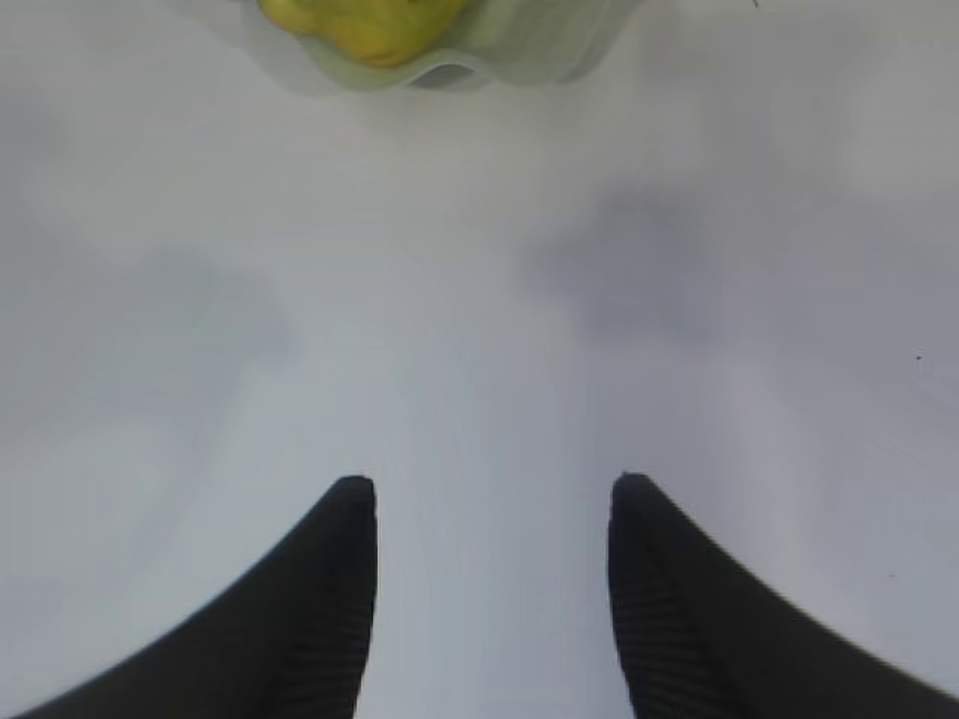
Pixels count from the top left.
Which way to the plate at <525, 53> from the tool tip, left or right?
right

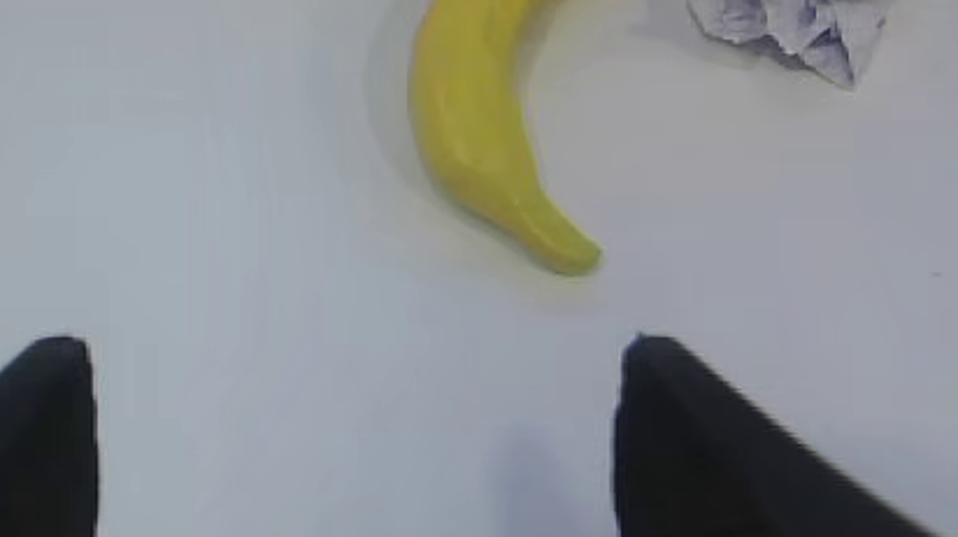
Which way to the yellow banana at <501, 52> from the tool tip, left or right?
right

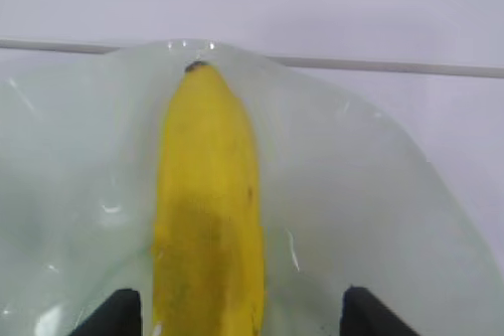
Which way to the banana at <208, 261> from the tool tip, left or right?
left

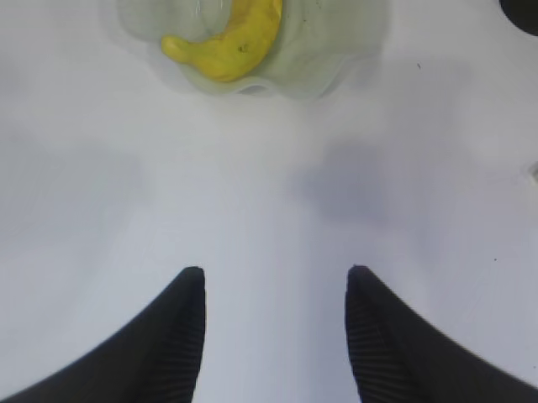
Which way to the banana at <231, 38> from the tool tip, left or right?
left

